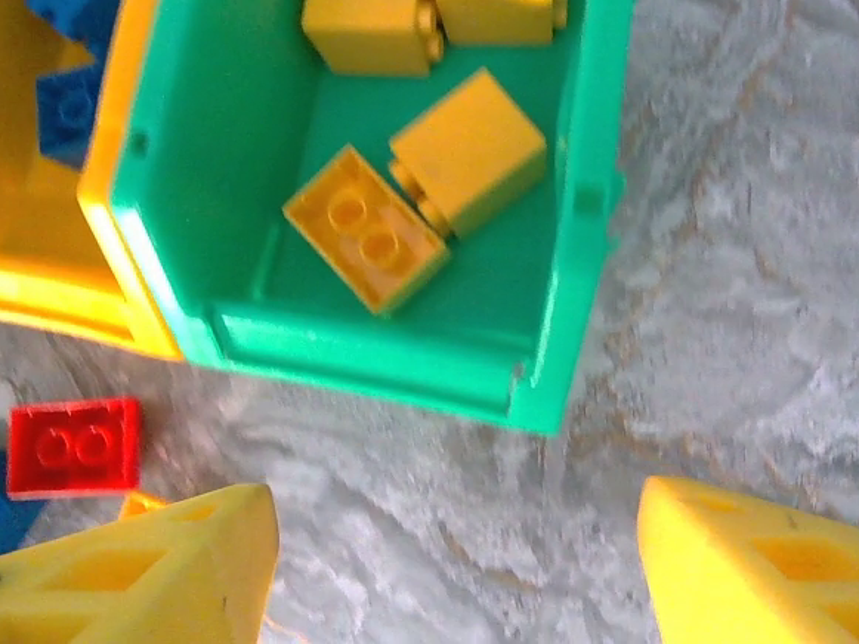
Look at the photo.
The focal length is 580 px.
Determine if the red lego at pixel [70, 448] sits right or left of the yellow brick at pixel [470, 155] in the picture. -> left
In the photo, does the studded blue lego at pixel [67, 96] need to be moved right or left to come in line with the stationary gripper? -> right
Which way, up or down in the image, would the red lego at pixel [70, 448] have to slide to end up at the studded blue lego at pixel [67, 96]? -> up
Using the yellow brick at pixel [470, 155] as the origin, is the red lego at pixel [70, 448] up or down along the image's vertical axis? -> down
